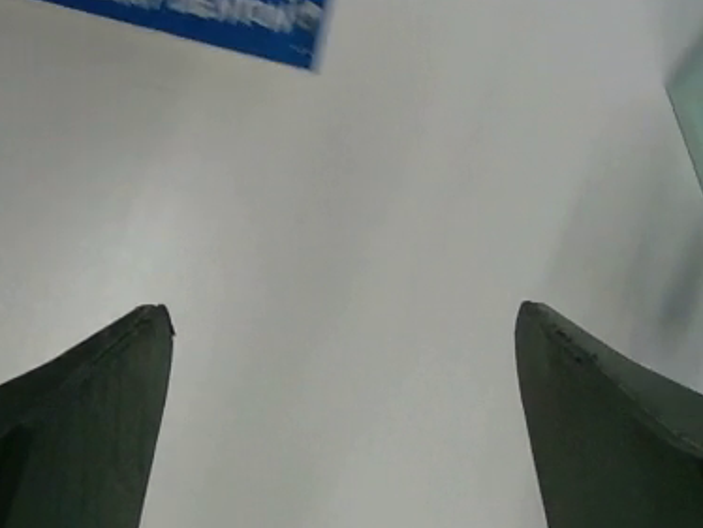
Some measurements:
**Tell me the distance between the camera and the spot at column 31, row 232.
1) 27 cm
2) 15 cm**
1) 27 cm

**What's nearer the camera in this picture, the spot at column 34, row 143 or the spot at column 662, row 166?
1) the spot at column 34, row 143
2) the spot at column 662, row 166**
1) the spot at column 34, row 143

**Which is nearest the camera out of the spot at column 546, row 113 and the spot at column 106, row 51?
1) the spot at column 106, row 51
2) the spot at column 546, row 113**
1) the spot at column 106, row 51

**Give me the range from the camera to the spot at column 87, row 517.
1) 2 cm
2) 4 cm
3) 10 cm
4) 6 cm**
3) 10 cm

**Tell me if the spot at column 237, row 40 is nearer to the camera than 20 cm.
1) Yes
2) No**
2) No

